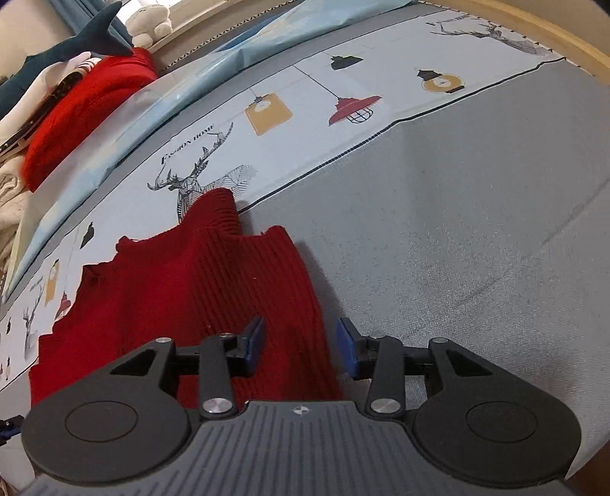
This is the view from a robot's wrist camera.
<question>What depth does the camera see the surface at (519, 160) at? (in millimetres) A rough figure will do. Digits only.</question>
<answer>213</answer>
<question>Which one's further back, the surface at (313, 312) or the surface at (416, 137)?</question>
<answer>surface at (416, 137)</answer>
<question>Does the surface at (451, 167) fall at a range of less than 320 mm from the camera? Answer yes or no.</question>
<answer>yes</answer>
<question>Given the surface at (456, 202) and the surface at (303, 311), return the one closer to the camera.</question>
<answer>surface at (303, 311)</answer>
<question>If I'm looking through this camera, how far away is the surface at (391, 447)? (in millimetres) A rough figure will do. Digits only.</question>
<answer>44</answer>
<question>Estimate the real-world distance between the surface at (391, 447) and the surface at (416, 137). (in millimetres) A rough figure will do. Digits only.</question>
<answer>302</answer>
